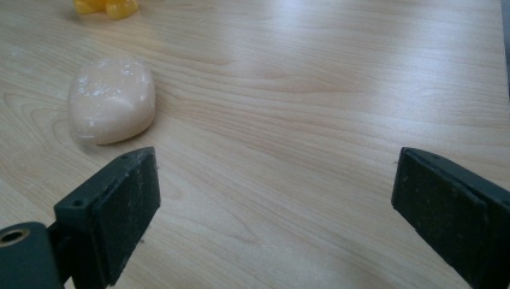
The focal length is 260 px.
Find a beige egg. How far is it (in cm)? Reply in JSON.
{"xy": [112, 98], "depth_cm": 16.2}
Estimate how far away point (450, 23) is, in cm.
25.5
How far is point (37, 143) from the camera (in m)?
0.178
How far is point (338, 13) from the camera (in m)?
0.290
